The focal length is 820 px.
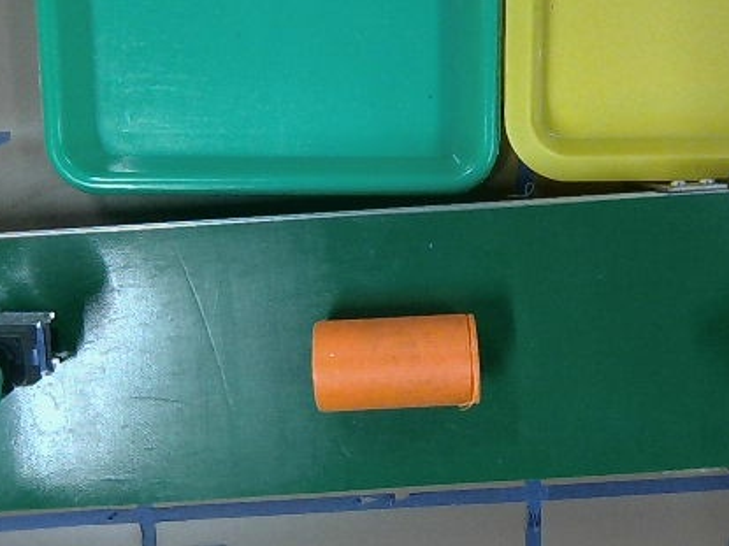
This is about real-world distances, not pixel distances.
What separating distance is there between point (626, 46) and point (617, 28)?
0.037 ft

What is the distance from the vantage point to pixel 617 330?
16.51 inches

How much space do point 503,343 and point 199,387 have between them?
0.162m

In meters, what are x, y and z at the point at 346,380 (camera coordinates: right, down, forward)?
(-0.008, 0.052, 0.399)

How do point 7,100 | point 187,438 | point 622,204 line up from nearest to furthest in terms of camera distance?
1. point 622,204
2. point 187,438
3. point 7,100

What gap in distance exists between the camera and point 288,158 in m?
0.477

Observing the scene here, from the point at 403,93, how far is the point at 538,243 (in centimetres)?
12.3

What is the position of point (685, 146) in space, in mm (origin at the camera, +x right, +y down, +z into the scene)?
(183, -72, 455)

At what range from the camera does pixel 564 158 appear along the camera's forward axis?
0.443 metres

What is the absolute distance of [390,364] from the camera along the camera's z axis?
397mm

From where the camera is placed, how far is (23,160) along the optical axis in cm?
49.0

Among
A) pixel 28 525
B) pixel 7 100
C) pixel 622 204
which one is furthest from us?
pixel 28 525

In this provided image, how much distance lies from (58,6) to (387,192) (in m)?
0.205

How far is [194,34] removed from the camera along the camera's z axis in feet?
1.540

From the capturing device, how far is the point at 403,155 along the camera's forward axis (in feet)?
1.562

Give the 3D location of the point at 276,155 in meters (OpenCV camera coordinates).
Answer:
(-0.051, -0.069, 0.479)

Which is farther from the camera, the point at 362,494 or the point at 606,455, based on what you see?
the point at 362,494

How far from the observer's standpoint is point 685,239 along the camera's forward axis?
1.346 feet

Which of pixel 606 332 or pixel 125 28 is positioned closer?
pixel 606 332

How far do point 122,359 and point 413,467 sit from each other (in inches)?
6.47

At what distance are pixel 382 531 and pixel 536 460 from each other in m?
0.131

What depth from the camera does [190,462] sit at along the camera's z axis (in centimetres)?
44.4

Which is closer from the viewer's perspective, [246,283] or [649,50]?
[246,283]
